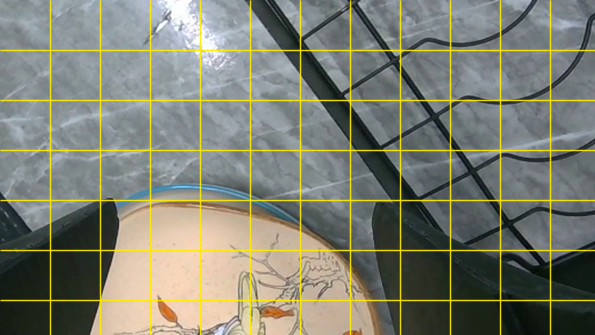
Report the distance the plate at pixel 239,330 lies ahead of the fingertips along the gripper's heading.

Around 2.0 centimeters.

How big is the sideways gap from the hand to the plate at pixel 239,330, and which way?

Left: 0.7 centimeters.

